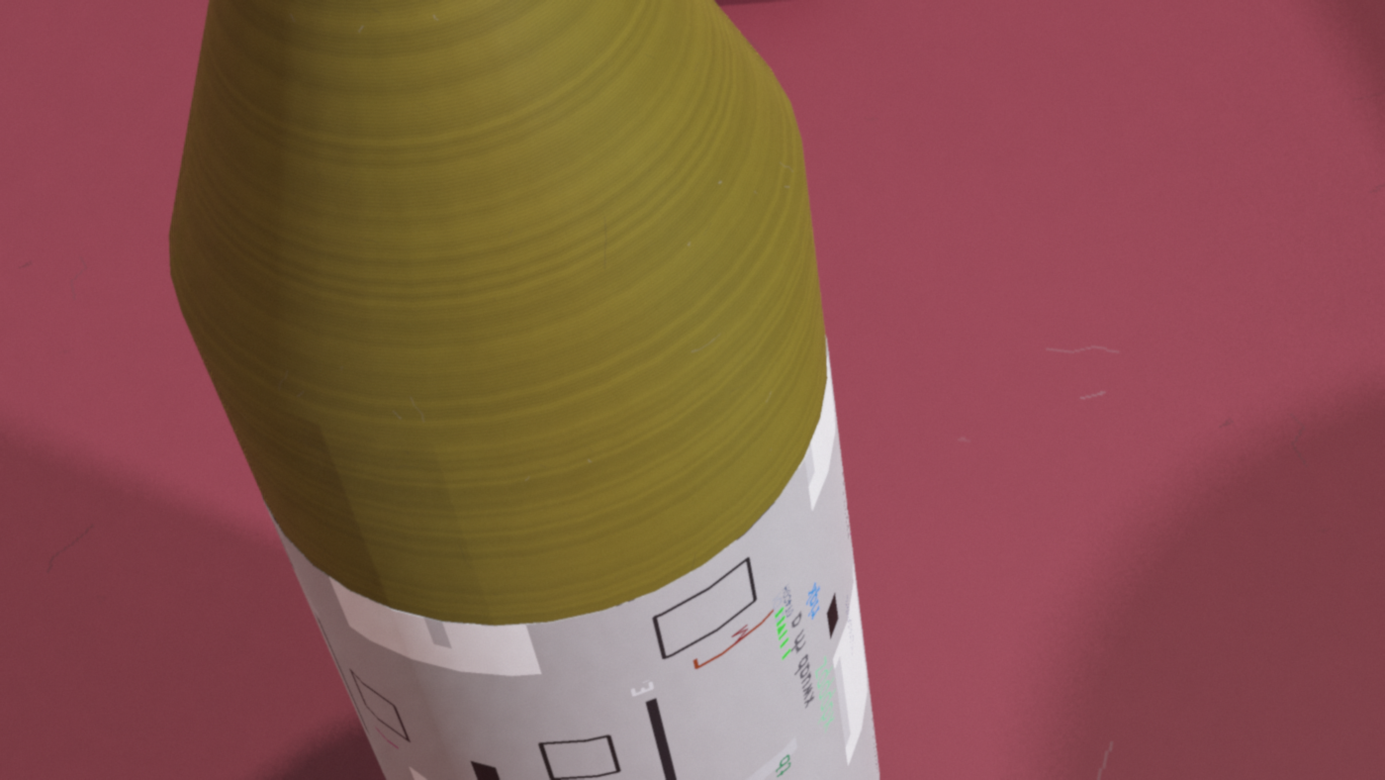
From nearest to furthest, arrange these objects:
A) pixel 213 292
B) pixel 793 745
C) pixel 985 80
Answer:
1. pixel 213 292
2. pixel 793 745
3. pixel 985 80

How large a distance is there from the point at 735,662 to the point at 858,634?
0.148ft

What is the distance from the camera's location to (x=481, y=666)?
28.7 cm

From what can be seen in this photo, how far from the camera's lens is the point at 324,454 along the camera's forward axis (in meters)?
0.26

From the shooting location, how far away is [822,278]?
0.51m

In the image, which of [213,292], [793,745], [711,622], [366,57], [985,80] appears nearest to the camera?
[366,57]

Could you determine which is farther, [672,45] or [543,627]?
[543,627]

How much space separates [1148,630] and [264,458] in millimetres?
222

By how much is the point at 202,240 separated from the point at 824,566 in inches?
3.81

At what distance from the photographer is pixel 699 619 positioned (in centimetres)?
28.8

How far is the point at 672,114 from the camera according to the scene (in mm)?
248

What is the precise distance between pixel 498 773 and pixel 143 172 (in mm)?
292

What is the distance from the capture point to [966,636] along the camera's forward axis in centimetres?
44.8

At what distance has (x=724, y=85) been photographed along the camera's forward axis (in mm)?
258

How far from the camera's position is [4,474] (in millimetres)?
504

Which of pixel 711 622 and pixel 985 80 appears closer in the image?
pixel 711 622

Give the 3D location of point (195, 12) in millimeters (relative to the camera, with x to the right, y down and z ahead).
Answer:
(-127, -96, 596)

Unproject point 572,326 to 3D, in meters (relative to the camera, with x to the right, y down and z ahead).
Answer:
(-0.013, -0.007, 0.248)

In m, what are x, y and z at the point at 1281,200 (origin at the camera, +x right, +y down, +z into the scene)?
(0.129, -0.041, 0.509)

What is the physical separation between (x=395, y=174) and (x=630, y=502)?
0.05m

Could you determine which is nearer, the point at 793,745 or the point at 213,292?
the point at 213,292

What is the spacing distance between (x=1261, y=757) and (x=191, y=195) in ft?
0.80

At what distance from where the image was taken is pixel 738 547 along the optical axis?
284 millimetres
